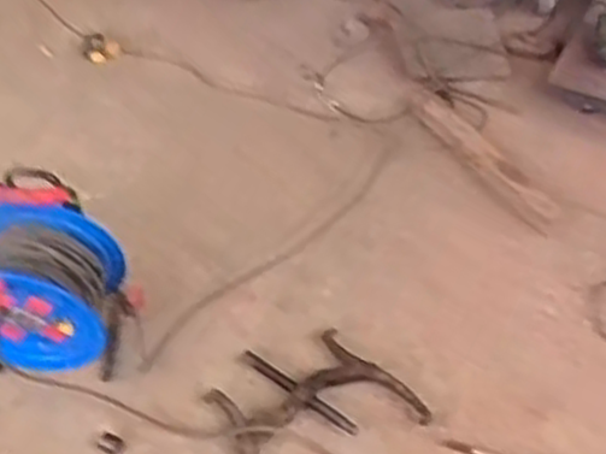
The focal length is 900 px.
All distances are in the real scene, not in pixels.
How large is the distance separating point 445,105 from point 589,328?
3.347 feet

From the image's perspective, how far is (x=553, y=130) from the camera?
273.2 cm

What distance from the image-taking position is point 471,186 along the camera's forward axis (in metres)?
2.455

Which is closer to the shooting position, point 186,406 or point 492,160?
point 186,406

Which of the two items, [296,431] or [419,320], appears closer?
[296,431]

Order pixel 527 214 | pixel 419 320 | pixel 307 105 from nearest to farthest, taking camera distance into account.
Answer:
pixel 419 320 < pixel 527 214 < pixel 307 105

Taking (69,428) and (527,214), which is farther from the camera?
(527,214)

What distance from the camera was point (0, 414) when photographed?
1.853 meters

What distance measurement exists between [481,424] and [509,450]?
0.078 m

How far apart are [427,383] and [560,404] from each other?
0.287m

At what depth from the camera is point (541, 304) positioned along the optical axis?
213.7 centimetres

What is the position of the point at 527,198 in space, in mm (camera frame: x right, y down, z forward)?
(587, -76, 2357)

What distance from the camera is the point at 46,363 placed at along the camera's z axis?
1.870 metres

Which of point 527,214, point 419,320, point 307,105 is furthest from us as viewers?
point 307,105

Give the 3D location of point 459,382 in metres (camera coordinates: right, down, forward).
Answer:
(0.340, 0.337, 1.949)

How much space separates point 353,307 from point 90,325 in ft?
2.057

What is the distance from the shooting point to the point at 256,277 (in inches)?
87.37

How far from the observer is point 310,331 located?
2.091 metres

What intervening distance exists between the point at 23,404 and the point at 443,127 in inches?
58.71

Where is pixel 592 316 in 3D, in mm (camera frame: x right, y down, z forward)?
(678, 209, 2103)

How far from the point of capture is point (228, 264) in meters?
2.238

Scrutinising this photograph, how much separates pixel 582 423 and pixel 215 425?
0.766 metres

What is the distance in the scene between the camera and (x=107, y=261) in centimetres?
190.1
